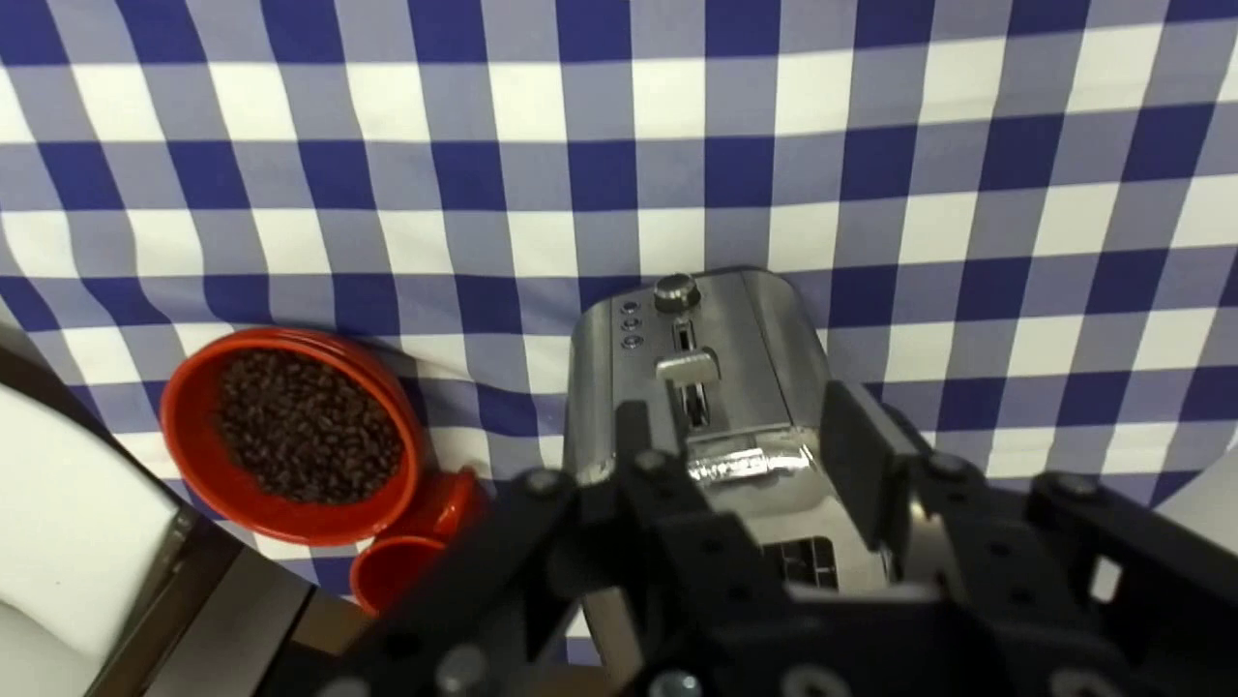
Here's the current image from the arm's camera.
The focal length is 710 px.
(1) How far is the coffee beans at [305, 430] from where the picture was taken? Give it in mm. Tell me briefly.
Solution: Along the camera's viewing axis, the coffee beans at [305, 430] is 481 millimetres out.
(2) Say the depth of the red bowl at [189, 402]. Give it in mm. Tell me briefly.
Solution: The distance from the camera to the red bowl at [189, 402] is 458 millimetres.
